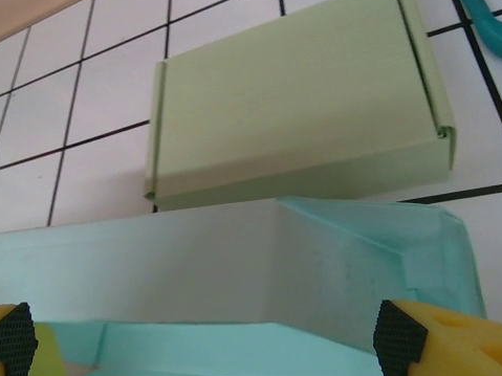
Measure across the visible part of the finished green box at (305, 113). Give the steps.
Real size ≈ 15.2 cm
Edges: (146, 165), (438, 71)
Apparent size = √((438 − 146)² + (165 − 71)²) = 307 px
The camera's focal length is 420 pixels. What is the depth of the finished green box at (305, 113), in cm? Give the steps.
Depth = focal length × real size ÷ apparent size = 420 × 15.2 ÷ 307 = 20.8 cm
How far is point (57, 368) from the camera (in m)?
0.199
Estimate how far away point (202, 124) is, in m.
0.235
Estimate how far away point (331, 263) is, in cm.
13.5
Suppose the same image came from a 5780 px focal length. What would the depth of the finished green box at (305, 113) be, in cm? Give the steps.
Depth = focal length × real size ÷ apparent size = 5780 × 15.2 ÷ 307 = 286.2 cm
